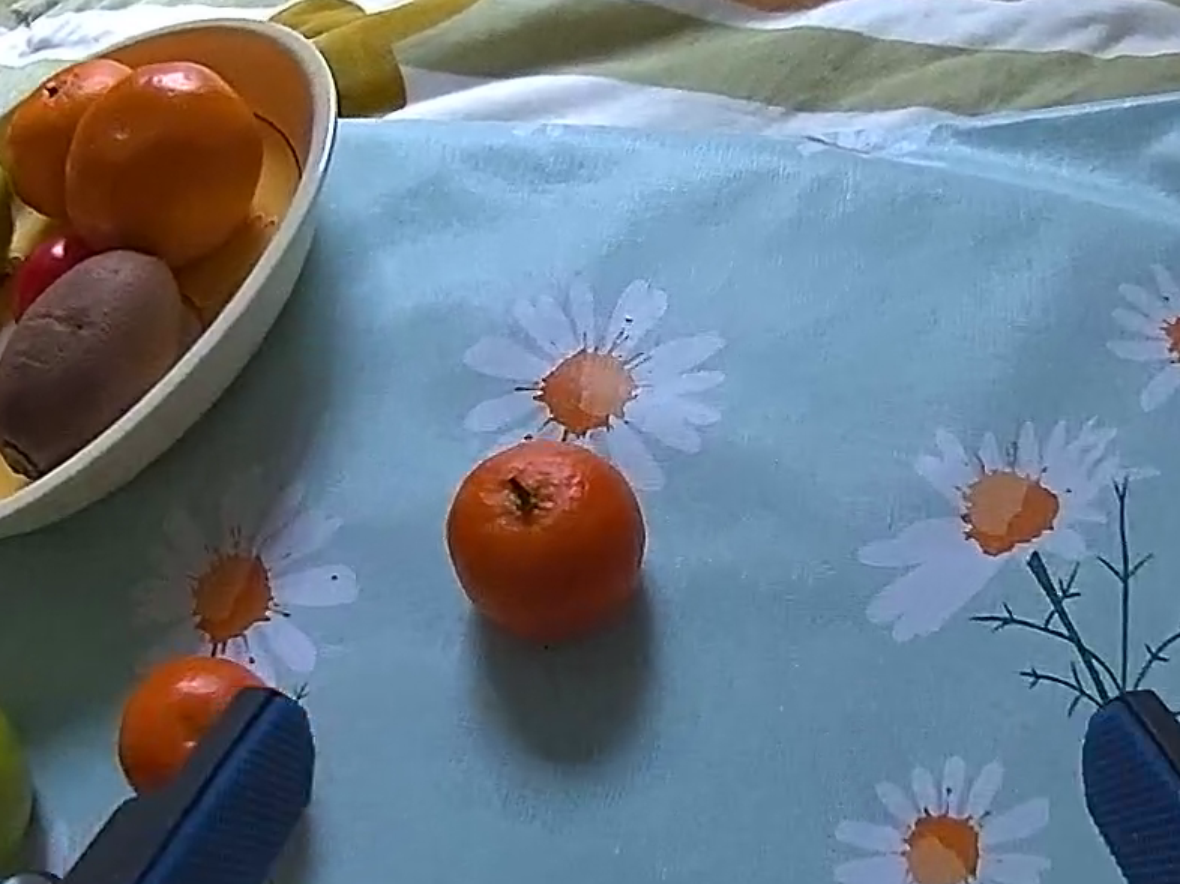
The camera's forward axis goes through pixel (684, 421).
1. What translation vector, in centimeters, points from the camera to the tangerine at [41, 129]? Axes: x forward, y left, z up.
(22.4, 20.3, 9.7)
